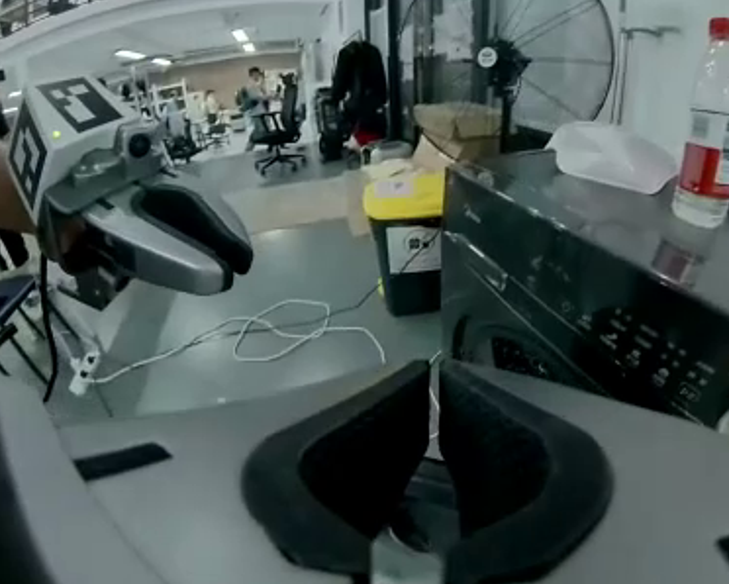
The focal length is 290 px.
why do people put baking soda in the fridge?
It helps absorb and neutralize bad smells.
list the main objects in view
grippers, plastic bottle, dark appliance, bin, cable, office chair, bicycle wheel
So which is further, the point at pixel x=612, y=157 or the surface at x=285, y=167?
surface at x=285, y=167
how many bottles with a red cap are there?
There is one bottle with a red cap.
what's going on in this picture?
A gripper's wrist view of a workshop-like office, with another marker-covered gripper on the left, a dark front-loading appliance on the right and a white cable on the floor.
